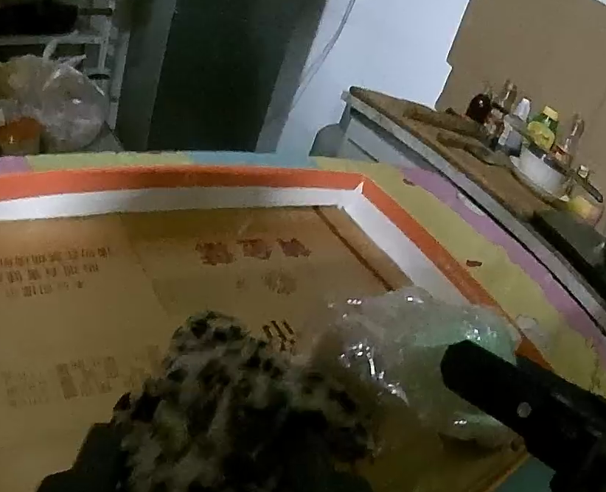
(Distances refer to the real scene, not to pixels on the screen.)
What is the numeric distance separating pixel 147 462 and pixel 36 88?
2.952ft

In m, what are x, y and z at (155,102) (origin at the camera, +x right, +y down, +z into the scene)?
(-0.570, -0.599, 1.710)

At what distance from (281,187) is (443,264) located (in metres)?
0.122

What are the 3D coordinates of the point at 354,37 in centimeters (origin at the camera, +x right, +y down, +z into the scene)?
(26.3, -91.5, 183.5)

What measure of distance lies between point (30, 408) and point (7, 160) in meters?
0.214

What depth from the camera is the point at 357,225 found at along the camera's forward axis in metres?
0.346

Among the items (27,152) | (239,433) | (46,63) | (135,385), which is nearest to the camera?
(239,433)

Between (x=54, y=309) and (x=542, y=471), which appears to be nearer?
(x=54, y=309)

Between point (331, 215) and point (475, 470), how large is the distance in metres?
0.208

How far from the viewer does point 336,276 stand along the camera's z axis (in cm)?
27.6

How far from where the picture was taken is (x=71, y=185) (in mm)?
220

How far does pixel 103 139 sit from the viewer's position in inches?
36.95

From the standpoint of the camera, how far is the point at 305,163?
16.62 inches

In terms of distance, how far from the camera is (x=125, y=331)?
0.182m

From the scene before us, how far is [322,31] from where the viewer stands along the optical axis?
1961 millimetres

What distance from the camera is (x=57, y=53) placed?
5.100ft

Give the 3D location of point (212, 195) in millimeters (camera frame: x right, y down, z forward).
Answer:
(-56, -32, 281)

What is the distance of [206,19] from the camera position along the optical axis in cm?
161.6

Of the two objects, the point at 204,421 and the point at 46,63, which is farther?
the point at 46,63

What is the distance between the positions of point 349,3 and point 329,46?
233 millimetres

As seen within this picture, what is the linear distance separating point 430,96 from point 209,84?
0.902m

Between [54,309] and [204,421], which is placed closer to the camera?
[204,421]

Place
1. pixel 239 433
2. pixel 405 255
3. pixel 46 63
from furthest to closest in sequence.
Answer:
pixel 46 63
pixel 405 255
pixel 239 433
